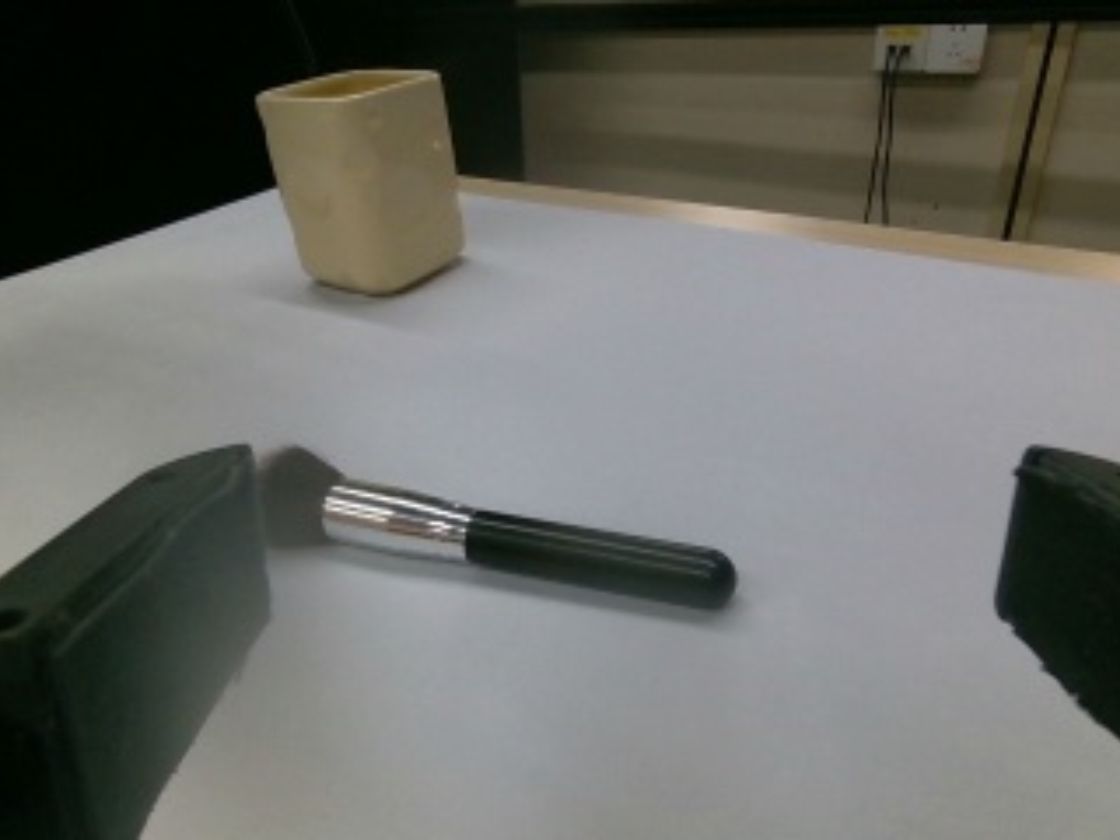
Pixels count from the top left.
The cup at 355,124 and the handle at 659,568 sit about 28.5 cm from each other.
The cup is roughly 9.5 cm across.
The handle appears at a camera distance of 21.5 cm.
